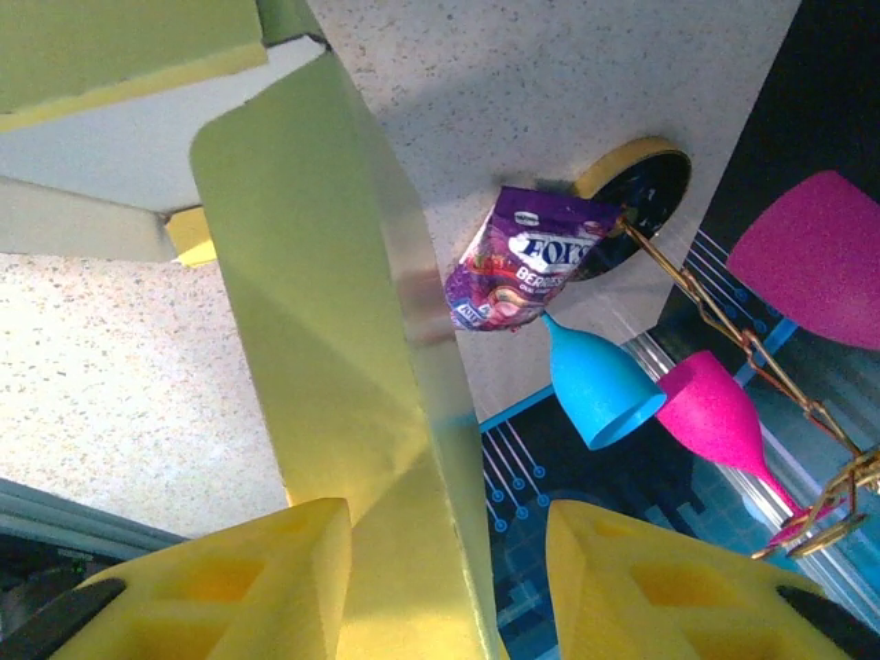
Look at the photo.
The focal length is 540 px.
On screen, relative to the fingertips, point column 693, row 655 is lower.
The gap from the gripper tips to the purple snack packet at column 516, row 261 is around 15 inches.
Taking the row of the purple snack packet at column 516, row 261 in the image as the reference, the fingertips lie below it.
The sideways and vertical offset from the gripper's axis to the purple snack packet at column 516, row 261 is 2 inches right and 3 inches down.
